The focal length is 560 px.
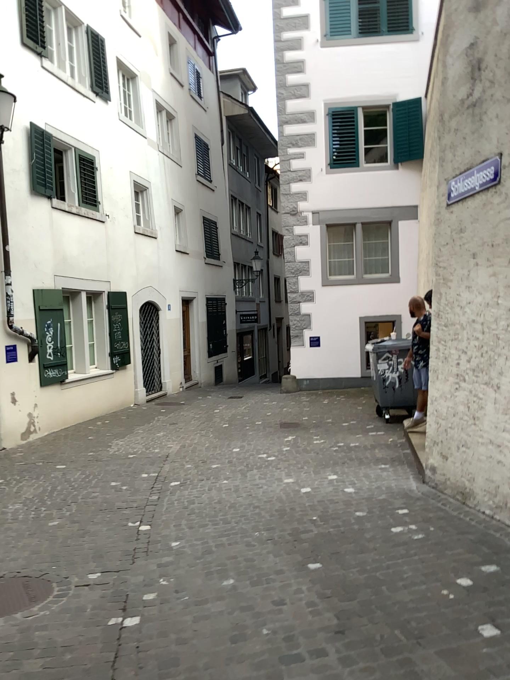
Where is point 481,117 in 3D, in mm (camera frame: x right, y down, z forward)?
(1797, -1708, 4465)

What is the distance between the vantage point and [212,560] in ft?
12.9

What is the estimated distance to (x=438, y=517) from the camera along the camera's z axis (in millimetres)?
4477

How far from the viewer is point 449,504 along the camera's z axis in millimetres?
4777

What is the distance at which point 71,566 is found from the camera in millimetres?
3959

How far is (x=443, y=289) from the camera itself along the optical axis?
4.85m

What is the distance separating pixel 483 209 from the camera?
439cm

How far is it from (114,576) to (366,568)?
5.44ft

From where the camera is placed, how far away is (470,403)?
4.52 metres

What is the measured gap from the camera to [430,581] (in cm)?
331

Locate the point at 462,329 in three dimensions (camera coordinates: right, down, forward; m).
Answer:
(1.72, -0.03, 4.66)

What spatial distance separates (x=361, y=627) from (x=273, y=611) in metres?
0.50

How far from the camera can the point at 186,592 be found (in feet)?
11.2

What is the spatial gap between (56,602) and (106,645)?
0.66 m

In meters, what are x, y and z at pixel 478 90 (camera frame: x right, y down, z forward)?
(1.79, -1.93, 4.50)
